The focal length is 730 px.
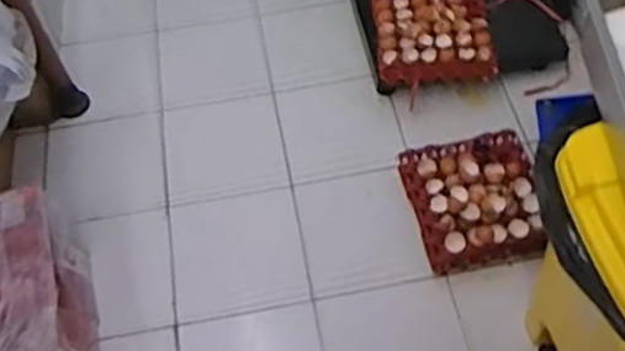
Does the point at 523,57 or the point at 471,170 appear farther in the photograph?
the point at 523,57

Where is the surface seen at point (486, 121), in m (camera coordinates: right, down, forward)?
(0.432, -0.137, 1.813)

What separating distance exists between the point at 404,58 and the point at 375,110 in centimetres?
16.3

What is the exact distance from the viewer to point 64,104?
200.6 cm

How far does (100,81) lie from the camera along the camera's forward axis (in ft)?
6.845

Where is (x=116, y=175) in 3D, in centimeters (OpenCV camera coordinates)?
(-49.9, -0.3, 188.7)

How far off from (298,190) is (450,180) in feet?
1.242

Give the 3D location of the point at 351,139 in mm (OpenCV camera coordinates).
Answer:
(101, -94, 1863)

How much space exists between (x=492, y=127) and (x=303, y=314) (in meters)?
0.642

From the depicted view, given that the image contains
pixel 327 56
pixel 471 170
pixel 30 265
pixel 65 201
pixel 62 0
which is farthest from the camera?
pixel 62 0

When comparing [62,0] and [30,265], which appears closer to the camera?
[30,265]

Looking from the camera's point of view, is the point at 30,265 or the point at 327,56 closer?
the point at 30,265

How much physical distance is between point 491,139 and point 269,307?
65.3 centimetres

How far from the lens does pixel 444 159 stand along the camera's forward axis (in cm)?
170.7

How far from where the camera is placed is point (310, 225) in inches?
68.89

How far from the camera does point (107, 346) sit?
1601 mm

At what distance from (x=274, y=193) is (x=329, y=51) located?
0.467 metres

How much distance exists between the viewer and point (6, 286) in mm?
1369

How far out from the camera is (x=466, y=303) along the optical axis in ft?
5.321

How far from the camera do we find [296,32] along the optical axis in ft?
6.861

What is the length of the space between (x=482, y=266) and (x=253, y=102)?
75.0cm

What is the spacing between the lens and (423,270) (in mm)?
1636

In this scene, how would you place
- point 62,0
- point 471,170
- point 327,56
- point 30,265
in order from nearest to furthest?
point 30,265 → point 471,170 → point 327,56 → point 62,0
